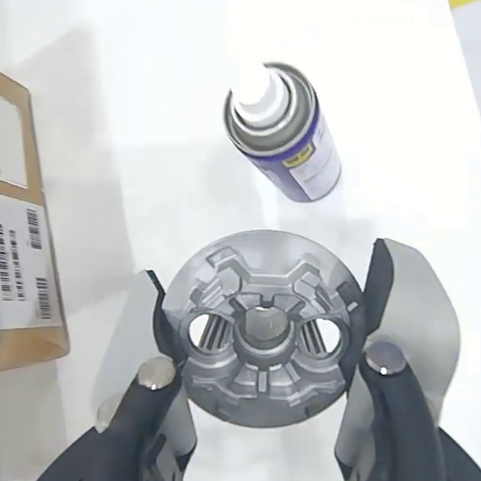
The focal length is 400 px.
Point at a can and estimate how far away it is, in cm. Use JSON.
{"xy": [285, 145], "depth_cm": 17.8}
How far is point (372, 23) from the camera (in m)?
0.260
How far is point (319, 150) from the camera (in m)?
0.203
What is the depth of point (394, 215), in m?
0.253
